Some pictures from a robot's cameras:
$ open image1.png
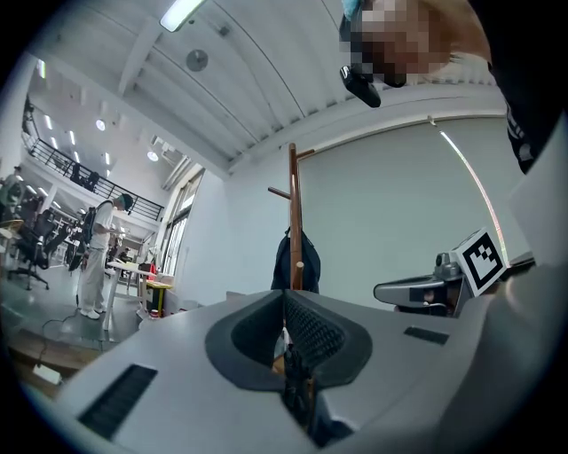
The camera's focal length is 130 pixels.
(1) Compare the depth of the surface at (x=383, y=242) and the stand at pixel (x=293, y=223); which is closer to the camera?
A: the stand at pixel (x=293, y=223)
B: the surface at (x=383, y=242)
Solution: A
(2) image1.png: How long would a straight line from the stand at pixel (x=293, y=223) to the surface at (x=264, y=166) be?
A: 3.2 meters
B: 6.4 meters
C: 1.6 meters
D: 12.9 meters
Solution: C
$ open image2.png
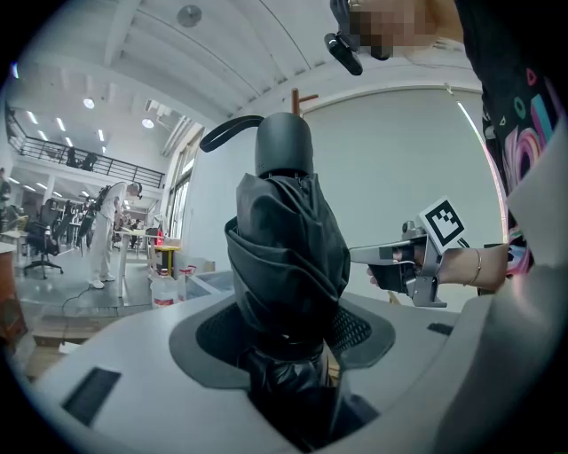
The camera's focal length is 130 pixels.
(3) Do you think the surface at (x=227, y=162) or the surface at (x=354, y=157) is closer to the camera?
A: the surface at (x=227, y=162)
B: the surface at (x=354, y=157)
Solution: B
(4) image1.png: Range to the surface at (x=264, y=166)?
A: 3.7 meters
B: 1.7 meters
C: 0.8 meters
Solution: B
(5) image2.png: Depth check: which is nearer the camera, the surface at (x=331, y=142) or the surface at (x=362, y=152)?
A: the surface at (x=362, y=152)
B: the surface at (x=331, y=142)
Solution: A
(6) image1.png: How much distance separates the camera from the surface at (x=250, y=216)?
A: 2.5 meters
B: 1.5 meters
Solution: B
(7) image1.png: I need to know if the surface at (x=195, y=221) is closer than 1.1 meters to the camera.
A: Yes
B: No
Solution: B
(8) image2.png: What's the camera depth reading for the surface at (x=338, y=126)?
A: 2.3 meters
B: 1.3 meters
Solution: B
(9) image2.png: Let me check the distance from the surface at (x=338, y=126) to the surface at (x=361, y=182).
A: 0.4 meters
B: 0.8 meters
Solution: B
